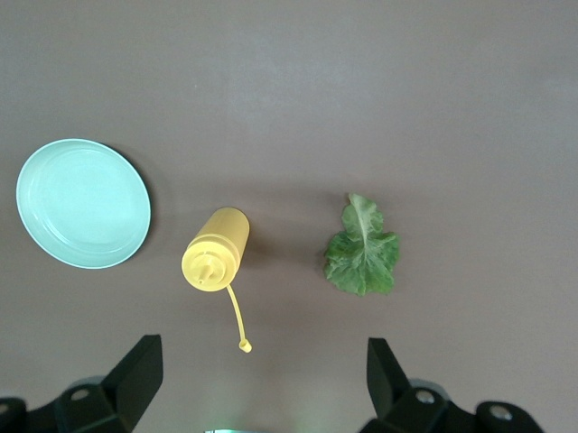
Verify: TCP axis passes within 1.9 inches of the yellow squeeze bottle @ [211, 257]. Nope
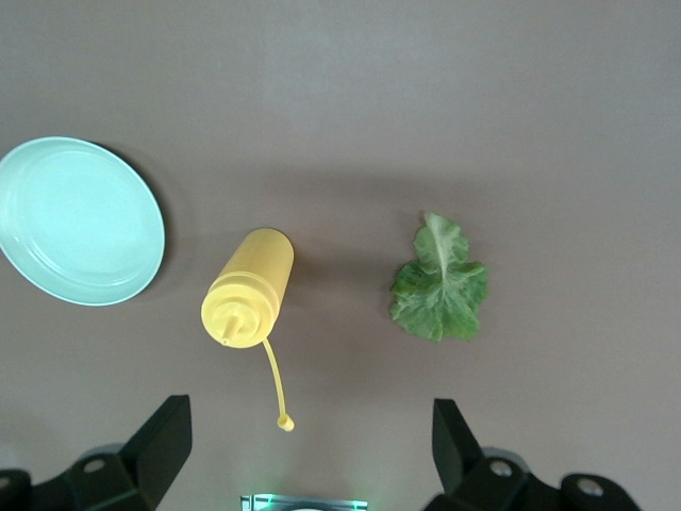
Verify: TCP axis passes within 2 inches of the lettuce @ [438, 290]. Nope
